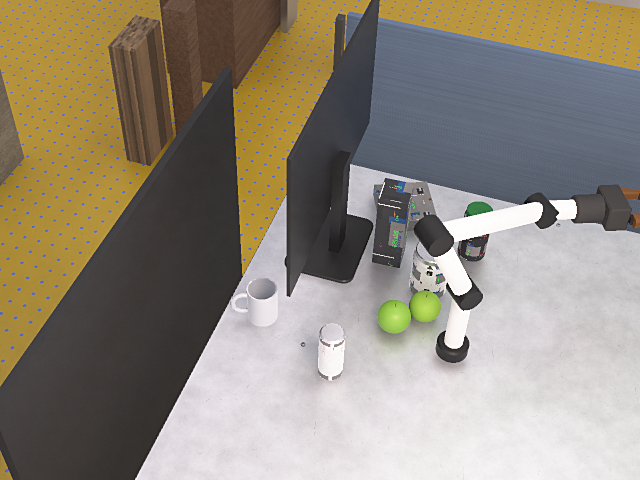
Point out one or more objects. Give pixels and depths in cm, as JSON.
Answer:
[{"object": "mug", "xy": [259, 302], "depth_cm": 196.0}, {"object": "can", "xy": [331, 351], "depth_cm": 184.7}]

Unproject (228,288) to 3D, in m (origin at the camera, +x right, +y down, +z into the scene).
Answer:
(-0.281, 0.149, 2.791)

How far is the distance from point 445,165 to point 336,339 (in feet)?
3.568

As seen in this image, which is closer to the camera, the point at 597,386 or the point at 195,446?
the point at 195,446

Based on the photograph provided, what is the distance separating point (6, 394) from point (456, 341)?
906 mm

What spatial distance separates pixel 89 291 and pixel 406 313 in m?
0.673

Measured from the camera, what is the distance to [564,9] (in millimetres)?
4433

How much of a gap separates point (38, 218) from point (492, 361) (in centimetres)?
199.5

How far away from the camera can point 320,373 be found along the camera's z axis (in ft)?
6.296

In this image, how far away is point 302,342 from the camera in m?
1.986

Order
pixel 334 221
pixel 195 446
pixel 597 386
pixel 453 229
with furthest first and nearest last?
pixel 334 221
pixel 597 386
pixel 195 446
pixel 453 229

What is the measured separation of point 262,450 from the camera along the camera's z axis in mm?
1804

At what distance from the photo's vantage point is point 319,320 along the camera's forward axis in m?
2.037

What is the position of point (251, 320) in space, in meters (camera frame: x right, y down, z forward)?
(-0.152, 0.179, 2.020)

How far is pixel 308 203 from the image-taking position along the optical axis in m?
1.841

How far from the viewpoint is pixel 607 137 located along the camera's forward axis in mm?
2515

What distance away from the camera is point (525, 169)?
8.799ft

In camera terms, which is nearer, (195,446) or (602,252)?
(195,446)
